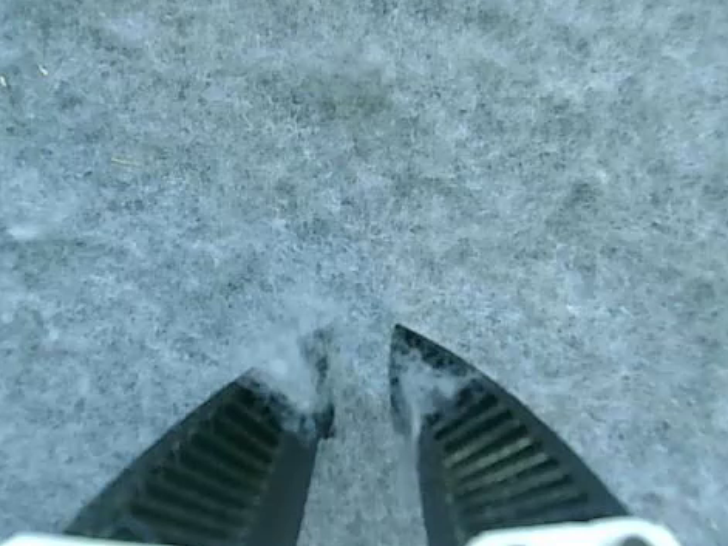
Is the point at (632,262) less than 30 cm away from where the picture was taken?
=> Yep.
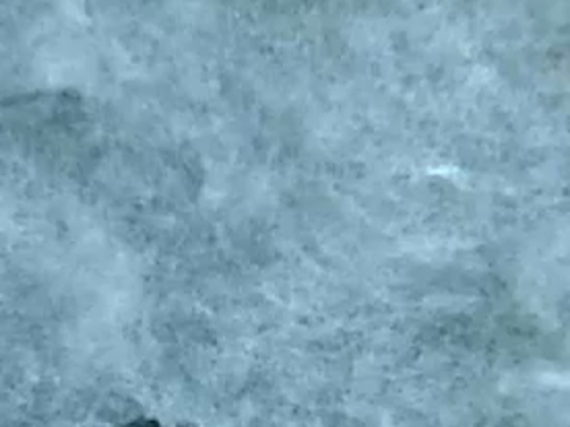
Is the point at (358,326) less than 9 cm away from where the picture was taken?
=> Nope.
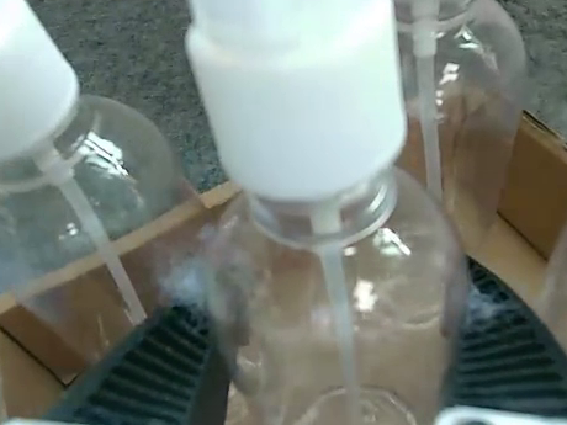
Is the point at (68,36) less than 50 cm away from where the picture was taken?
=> Yep.
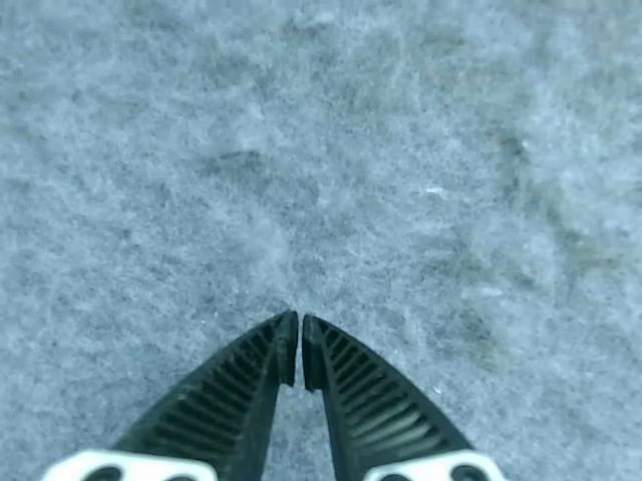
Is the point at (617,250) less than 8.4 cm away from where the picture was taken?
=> Nope.
